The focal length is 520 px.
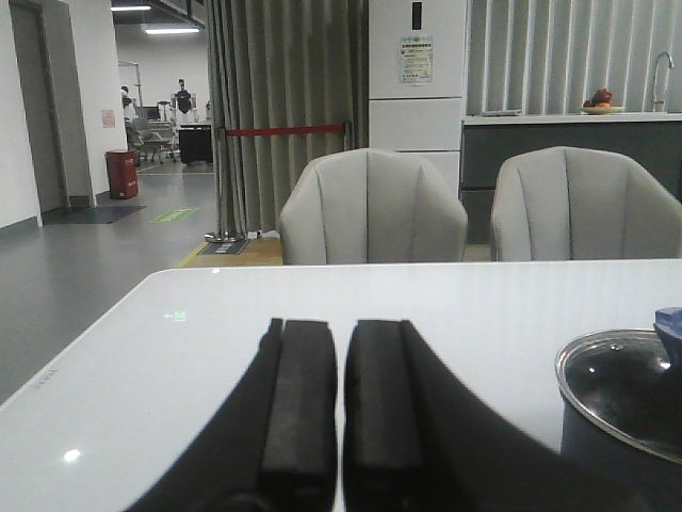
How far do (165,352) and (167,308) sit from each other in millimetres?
140

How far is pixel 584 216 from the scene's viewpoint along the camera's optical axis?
1377mm

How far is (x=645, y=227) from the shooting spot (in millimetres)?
1310

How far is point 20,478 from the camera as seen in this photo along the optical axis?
1.355 feet

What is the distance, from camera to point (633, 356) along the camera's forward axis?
0.417 metres

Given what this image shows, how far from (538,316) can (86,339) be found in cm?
57.6

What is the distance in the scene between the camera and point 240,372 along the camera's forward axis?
571mm

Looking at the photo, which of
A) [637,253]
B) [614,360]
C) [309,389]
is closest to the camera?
[309,389]

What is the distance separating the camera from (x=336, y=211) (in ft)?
4.618

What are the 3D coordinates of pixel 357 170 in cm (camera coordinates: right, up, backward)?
(4.3, 17.1, -143.9)

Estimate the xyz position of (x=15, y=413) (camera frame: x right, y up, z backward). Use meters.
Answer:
(-0.299, -0.166, -0.482)

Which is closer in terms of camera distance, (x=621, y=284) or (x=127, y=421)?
(x=127, y=421)

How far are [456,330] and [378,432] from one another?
2.006 ft

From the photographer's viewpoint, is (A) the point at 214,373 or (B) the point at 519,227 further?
(B) the point at 519,227

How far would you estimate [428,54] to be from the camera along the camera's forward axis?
3.156 meters

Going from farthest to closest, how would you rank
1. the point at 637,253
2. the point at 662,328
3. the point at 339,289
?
1. the point at 637,253
2. the point at 339,289
3. the point at 662,328

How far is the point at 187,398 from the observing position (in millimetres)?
520

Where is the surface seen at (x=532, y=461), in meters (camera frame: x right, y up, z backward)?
(0.024, -0.029, -0.067)

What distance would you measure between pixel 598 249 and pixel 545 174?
0.236 metres

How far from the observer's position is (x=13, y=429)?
18.30 inches

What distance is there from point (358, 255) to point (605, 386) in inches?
41.65

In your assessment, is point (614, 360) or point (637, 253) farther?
point (637, 253)

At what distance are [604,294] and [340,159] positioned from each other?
817 mm
